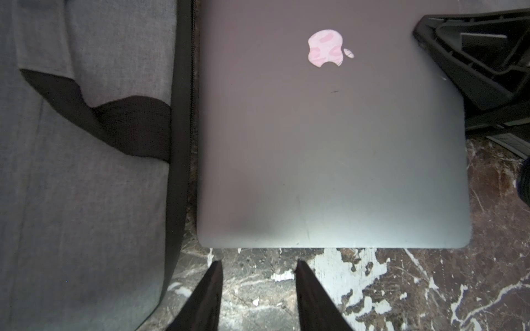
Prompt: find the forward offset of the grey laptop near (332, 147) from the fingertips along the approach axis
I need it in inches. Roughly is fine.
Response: The grey laptop near (332, 147) is 3 inches ahead.

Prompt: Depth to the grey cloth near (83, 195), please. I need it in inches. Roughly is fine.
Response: It's about 4 inches away.

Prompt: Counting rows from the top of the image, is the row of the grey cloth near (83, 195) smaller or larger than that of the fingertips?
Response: The row number is smaller for the grey cloth near (83, 195).

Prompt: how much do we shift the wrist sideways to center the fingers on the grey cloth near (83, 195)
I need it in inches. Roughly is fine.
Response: Roughly 4 inches left for the grey cloth near (83, 195).

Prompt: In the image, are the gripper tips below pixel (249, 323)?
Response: No.

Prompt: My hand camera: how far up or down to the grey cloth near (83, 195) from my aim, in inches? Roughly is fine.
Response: The grey cloth near (83, 195) is 1 inch up.

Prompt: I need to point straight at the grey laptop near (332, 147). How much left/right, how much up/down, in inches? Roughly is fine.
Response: About 2 inches right and 1 inch up.

